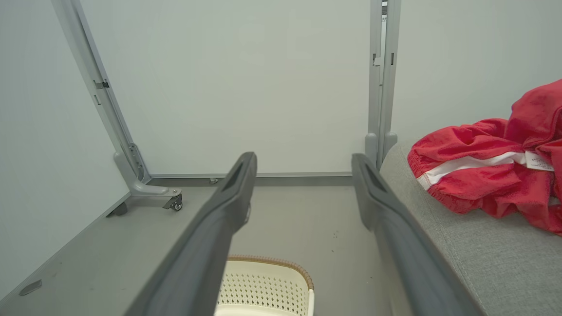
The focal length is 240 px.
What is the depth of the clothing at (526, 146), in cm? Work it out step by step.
Real size ≈ 16.2 cm
Opposite edges: (505, 215), (546, 85)
Size in pixels = sqrt((546 - 505)^2 + (215 - 85)^2) = 136 px
Distance = focal length * real size / size in pixels = 240 * 16.2 / 136 = 28.6 cm
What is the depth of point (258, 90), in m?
0.888
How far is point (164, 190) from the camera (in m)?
1.009
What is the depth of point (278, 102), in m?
0.900
